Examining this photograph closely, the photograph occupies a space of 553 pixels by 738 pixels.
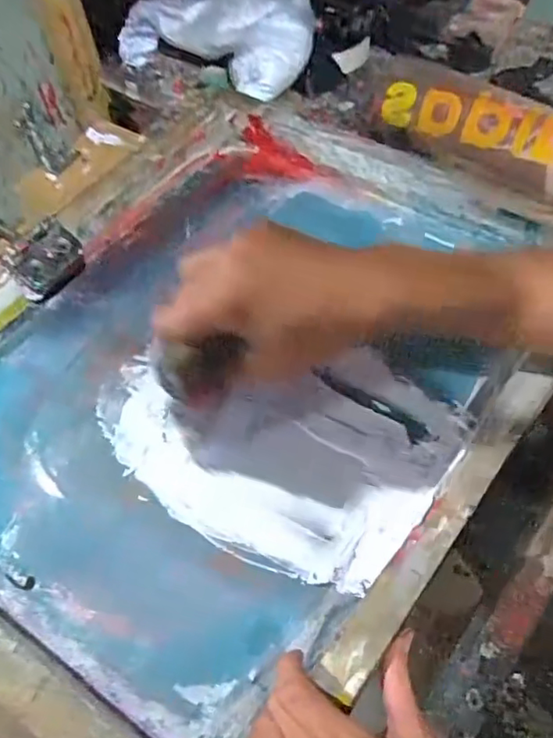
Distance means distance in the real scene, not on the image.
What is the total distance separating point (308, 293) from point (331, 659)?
0.21 m

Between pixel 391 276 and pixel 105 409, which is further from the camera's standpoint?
pixel 105 409

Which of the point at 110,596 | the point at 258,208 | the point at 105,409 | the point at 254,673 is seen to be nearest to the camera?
the point at 254,673

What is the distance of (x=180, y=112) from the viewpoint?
28.58 inches

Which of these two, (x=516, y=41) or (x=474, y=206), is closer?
(x=474, y=206)

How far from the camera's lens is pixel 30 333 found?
53.6cm

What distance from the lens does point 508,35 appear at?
0.73 m

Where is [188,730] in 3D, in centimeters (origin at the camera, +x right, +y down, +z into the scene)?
(-5.4, 22.2, 32.3)

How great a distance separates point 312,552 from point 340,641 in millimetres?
79

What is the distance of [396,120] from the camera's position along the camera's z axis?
60.4 centimetres

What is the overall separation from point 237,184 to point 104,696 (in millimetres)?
482

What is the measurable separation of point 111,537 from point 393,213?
1.293 ft

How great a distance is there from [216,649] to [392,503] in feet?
0.52

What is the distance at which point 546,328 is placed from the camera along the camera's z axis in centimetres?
33.4

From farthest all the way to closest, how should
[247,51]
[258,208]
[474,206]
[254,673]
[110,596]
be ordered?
[247,51] → [258,208] → [474,206] → [110,596] → [254,673]

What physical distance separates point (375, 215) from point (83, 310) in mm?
290

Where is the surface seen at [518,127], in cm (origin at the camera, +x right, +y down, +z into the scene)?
(21.4, -20.3, 54.6)

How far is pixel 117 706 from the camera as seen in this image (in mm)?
334

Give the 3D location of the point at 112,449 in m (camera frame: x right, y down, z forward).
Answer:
(-0.127, 0.068, 0.453)

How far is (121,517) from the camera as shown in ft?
1.37

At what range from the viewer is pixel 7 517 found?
42.3cm

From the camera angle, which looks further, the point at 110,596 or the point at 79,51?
the point at 79,51

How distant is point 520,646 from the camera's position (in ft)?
1.13
